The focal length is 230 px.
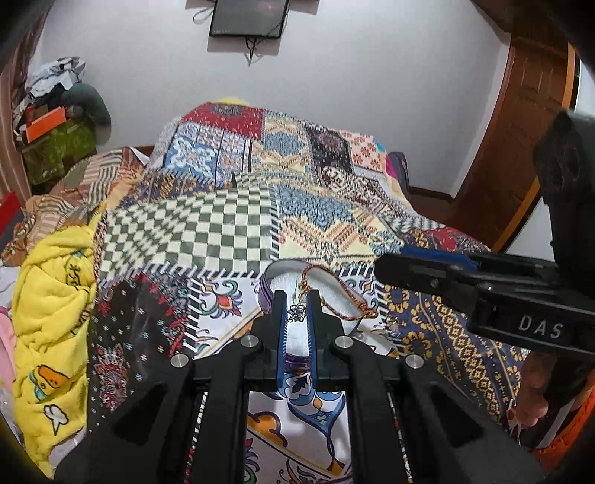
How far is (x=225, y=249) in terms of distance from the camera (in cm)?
24.2

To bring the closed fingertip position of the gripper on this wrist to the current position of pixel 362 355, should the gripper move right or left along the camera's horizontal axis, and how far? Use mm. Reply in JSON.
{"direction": "right", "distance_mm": 23}

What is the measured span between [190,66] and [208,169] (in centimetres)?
105.8

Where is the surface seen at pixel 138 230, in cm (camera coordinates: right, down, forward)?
(-21.5, -1.3, 25.2)

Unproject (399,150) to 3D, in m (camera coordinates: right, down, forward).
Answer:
(0.796, -0.706, 1.579)

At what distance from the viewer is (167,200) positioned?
0.283 metres

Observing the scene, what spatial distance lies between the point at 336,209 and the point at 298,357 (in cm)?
22.1

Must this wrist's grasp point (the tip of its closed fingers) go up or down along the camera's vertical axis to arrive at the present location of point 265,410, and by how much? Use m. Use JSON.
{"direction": "down", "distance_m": 0.090}

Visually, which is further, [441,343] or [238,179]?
[238,179]

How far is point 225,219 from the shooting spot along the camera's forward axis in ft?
0.854

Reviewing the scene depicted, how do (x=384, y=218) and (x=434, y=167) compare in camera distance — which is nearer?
(x=384, y=218)

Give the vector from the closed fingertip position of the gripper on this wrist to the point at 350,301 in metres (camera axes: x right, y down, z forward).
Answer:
(0.048, 0.022, 0.071)

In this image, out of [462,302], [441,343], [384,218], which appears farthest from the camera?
[384,218]

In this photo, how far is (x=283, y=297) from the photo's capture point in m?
0.113

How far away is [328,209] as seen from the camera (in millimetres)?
312

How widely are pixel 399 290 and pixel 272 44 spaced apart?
1397 mm

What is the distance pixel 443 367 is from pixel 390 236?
0.618 ft

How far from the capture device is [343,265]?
25.6cm

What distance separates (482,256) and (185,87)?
4.992 feet

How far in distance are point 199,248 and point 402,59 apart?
1.680 meters

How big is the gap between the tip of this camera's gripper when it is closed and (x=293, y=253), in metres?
0.129

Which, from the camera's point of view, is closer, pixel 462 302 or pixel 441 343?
pixel 462 302

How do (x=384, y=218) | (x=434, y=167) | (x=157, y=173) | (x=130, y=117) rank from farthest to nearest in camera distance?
(x=434, y=167)
(x=130, y=117)
(x=157, y=173)
(x=384, y=218)

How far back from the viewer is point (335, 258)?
259mm

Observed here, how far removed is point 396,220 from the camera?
399 millimetres

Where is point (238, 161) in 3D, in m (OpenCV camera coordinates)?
(-0.152, -0.198, 0.540)

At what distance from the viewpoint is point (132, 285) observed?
0.189m
